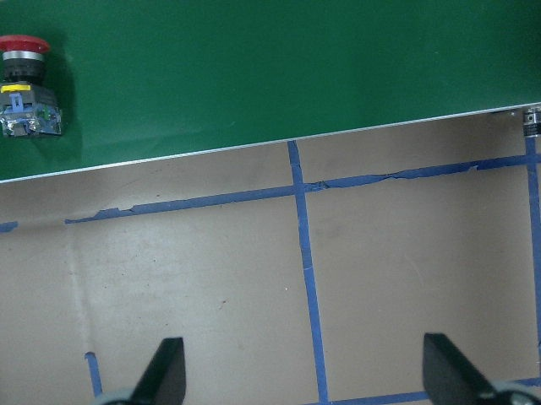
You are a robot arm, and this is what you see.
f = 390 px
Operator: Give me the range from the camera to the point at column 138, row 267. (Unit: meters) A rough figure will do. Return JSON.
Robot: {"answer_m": 0.42}
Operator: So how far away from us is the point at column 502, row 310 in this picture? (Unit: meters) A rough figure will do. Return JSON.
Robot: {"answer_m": 0.41}
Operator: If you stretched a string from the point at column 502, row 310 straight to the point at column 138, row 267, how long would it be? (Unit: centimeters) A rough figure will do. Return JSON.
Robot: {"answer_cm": 39}
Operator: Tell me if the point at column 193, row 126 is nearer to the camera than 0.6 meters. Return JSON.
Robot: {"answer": true}
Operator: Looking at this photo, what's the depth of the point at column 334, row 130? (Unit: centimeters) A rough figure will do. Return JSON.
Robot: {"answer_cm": 33}
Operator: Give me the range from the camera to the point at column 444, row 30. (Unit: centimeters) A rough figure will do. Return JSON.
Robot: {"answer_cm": 33}
